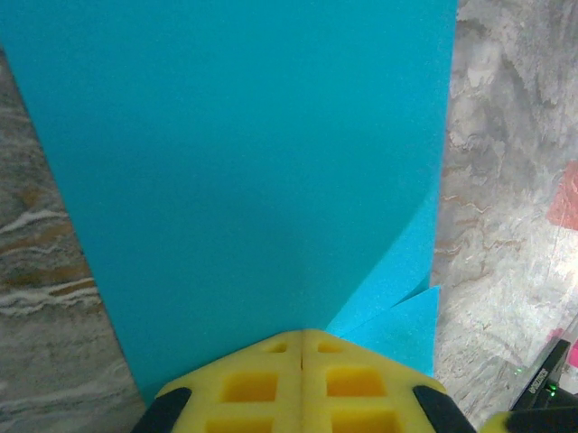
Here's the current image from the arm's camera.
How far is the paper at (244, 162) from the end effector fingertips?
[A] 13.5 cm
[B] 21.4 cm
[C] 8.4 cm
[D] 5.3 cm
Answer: [D]
